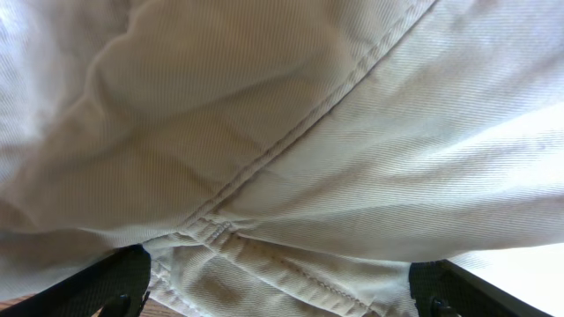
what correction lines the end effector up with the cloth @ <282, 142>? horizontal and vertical 0.001 m to the right / 0.041 m up.
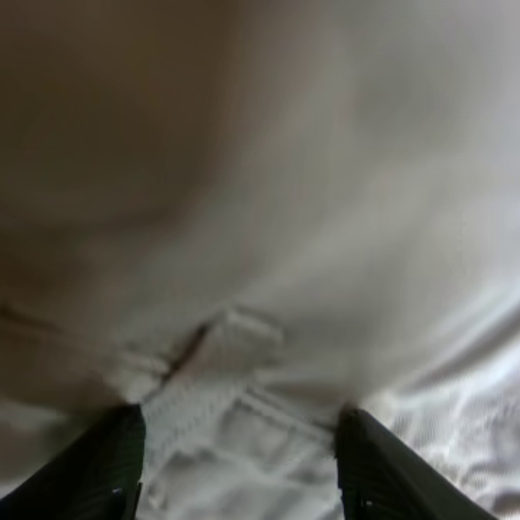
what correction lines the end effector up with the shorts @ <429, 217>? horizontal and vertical 0.037 m to the right / 0.040 m up.
